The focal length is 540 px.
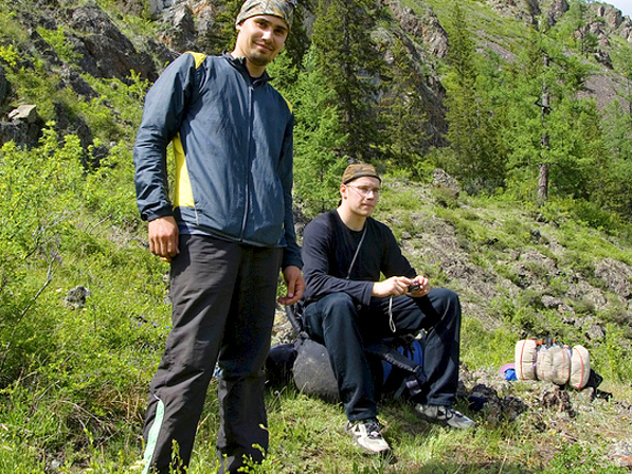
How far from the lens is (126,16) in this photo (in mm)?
24488

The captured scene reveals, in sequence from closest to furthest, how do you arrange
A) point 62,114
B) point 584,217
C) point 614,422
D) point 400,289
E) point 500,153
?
point 400,289, point 614,422, point 62,114, point 584,217, point 500,153

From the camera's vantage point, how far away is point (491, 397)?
407cm

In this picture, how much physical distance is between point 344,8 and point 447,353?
77.2ft

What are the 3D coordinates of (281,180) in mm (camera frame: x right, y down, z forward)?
(-171, -278, 2638)

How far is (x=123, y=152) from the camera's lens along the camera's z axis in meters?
9.45

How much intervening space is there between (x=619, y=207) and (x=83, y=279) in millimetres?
42186

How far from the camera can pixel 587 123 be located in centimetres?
4030

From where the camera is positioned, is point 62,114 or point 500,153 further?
point 500,153

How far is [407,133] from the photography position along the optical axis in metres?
28.5

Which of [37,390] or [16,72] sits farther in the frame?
[16,72]

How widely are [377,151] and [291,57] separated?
5.72 m

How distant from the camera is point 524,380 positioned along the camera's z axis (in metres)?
4.57

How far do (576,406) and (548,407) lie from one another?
38 cm

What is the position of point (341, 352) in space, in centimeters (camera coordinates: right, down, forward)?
(15, 71, 330)

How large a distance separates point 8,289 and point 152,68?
18125 mm

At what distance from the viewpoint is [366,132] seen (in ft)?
76.5

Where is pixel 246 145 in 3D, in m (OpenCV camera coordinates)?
(-0.31, -0.40, 2.36)

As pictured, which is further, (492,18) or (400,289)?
(492,18)

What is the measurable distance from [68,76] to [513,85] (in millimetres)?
24468

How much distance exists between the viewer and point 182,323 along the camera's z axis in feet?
7.04

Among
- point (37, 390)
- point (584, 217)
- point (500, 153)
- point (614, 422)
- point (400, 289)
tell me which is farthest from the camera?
point (500, 153)

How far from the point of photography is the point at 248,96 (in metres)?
2.45
